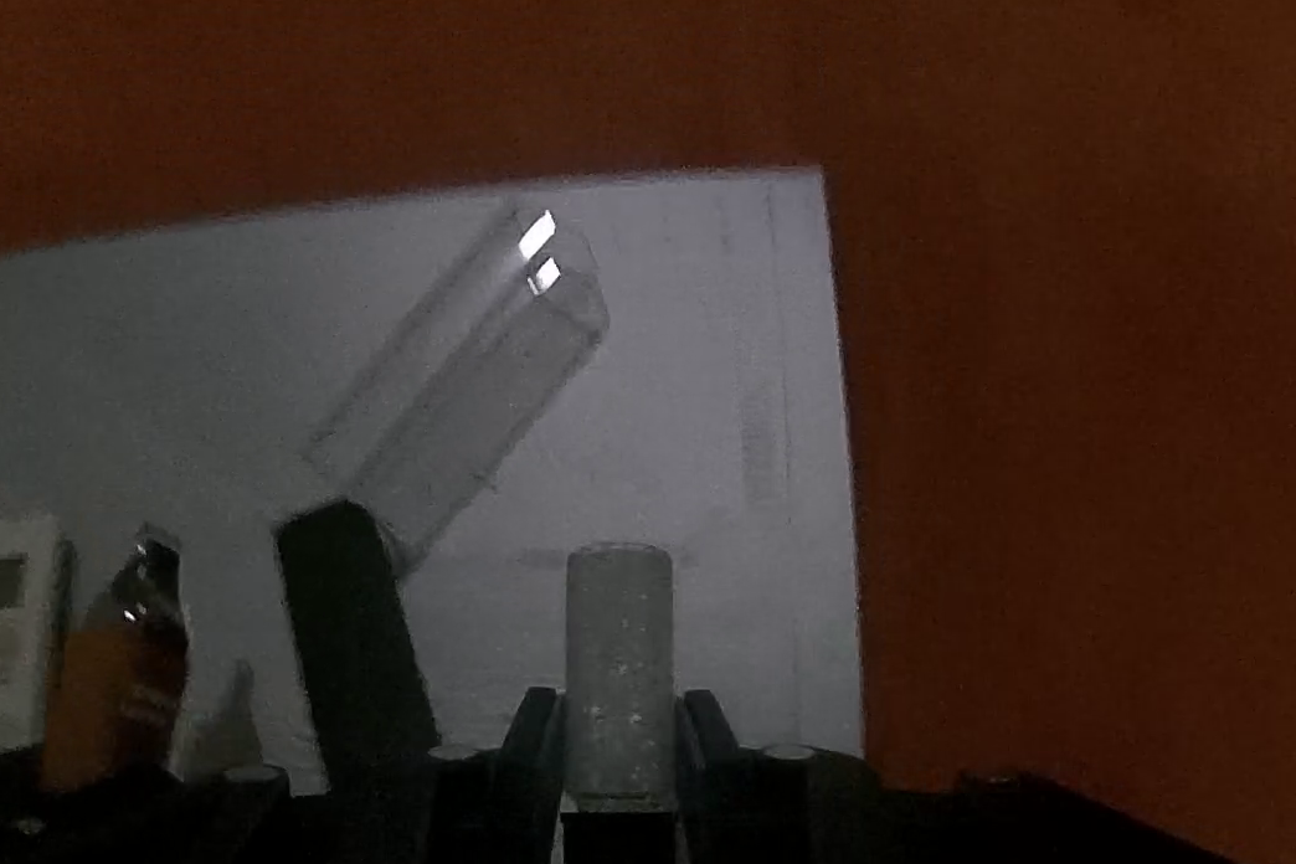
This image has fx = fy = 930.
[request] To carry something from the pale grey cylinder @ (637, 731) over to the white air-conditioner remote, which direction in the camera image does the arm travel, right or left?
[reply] Left
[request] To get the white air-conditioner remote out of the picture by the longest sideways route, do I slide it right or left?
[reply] Right
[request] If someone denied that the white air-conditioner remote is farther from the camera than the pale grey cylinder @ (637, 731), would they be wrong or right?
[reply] Wrong
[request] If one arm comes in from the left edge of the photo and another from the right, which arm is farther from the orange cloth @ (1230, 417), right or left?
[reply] Left
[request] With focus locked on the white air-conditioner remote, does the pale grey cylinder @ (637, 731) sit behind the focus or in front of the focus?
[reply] In front of the focus
